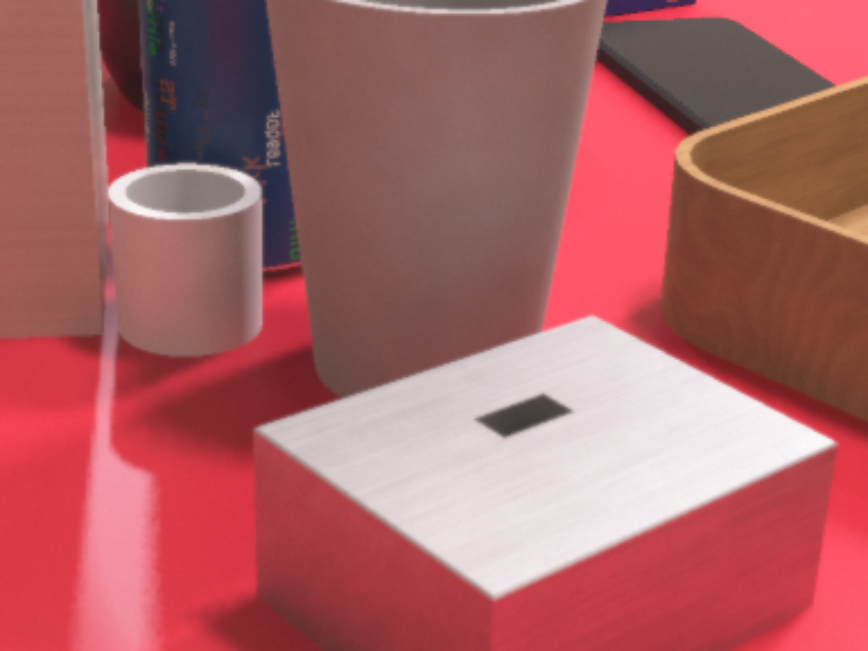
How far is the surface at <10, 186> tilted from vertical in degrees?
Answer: 0 degrees.
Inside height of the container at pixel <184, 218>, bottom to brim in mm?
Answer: 31 millimeters.
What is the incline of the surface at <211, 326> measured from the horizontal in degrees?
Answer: 89 degrees.
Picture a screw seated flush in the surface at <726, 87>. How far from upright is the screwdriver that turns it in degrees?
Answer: 0 degrees.
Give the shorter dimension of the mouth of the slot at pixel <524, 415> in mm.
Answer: 9 millimeters.
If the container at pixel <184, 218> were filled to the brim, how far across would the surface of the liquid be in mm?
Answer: 29 millimeters.
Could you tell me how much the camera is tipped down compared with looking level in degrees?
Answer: 26 degrees.
